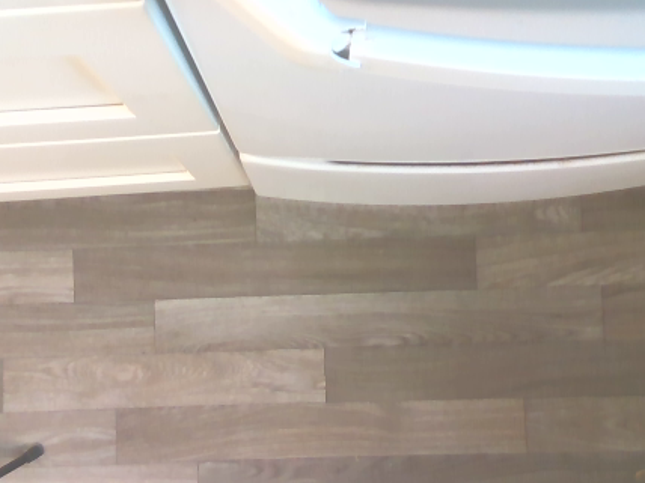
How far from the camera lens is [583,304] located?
1.392 meters

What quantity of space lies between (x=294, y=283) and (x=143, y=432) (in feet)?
1.055

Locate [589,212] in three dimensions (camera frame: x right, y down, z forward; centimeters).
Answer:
(40.2, -4.4, 140.4)

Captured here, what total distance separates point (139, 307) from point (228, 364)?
0.536 feet

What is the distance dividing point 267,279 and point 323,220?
0.125m

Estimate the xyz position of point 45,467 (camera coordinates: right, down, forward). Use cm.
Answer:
(-42.0, 34.3, 138.2)

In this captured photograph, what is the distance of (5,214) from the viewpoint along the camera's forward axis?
4.631 ft

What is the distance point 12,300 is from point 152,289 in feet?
0.716

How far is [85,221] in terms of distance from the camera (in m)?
1.411

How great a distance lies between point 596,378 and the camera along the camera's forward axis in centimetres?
138.5

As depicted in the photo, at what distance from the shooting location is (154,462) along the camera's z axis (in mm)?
1381

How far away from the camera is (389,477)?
137.7 centimetres

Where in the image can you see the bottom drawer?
(473, 175)

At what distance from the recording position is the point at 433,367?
1.386 m

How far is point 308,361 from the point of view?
139.0 cm
